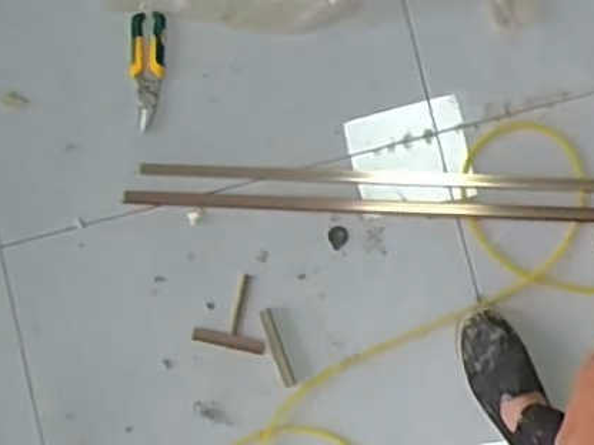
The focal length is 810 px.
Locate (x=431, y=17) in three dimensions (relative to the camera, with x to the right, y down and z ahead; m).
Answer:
(0.217, -0.329, 1.306)

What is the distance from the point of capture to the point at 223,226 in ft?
4.501

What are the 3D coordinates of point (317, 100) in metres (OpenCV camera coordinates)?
(0.034, -0.200, 1.337)

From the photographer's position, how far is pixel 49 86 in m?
1.378

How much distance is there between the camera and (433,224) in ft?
4.321

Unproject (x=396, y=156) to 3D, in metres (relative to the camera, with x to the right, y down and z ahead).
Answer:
(0.161, -0.107, 1.315)

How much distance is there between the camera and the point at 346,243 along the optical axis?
53.01 inches

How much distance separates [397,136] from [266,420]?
0.524 m

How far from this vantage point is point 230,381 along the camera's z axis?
137.6cm

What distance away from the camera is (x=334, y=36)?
132.0 cm

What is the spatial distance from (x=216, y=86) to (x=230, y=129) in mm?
75

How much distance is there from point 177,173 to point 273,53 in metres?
0.256

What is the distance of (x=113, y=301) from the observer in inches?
53.66

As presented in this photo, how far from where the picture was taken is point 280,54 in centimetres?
133.4

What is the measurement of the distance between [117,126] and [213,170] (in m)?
0.182

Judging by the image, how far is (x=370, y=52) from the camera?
1.320 metres

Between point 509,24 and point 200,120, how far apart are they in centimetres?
52.3

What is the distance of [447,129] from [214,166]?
387mm
